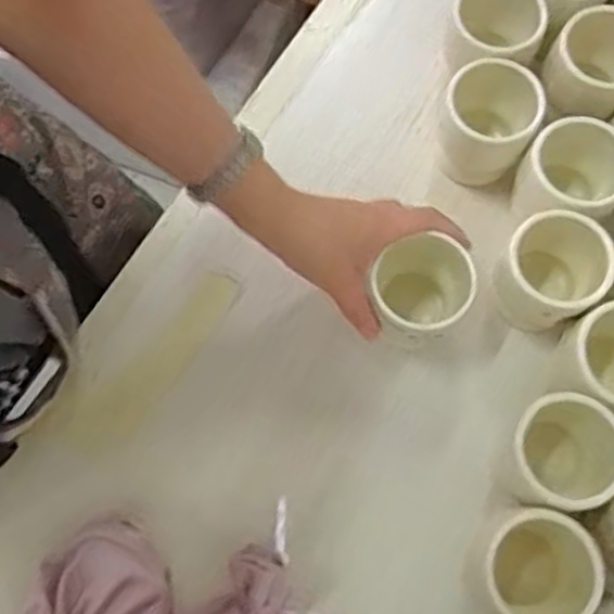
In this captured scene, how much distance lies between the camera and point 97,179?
2.062ft

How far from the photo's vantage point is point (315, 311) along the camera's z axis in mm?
612

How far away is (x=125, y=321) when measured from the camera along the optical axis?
0.615 meters

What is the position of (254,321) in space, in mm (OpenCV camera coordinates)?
(-43, 12, 616)

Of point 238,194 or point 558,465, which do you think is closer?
point 238,194

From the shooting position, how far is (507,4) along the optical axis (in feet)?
1.985

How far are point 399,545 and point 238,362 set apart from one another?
188 mm

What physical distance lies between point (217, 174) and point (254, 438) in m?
0.221

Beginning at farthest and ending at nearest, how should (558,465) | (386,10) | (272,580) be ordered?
1. (386,10)
2. (558,465)
3. (272,580)

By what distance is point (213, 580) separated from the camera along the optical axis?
1.791 ft

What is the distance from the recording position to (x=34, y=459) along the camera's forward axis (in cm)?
58.2

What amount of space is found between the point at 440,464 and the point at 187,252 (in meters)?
0.267

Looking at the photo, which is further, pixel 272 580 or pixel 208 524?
pixel 208 524

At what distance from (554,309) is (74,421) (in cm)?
37.2

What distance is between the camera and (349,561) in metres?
0.550

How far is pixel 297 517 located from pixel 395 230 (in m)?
0.227

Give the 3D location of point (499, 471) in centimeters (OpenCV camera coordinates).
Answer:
(14.0, 11.9, 54.7)

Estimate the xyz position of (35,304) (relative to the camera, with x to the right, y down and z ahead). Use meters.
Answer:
(-0.176, -0.002, 0.481)

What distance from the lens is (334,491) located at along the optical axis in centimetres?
56.9

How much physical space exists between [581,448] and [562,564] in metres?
0.081

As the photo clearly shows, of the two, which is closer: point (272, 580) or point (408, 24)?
point (272, 580)

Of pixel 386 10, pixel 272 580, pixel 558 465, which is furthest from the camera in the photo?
pixel 386 10

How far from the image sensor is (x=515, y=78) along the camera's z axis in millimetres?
590
